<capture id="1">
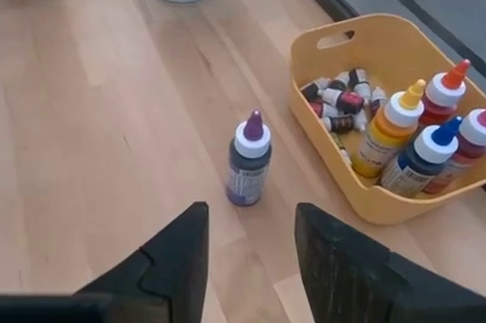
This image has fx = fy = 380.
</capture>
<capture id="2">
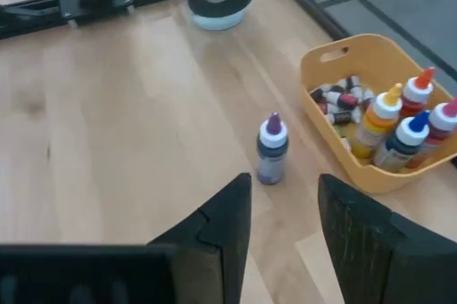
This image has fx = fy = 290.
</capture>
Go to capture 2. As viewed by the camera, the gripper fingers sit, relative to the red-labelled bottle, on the left.
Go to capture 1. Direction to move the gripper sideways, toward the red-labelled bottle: right.
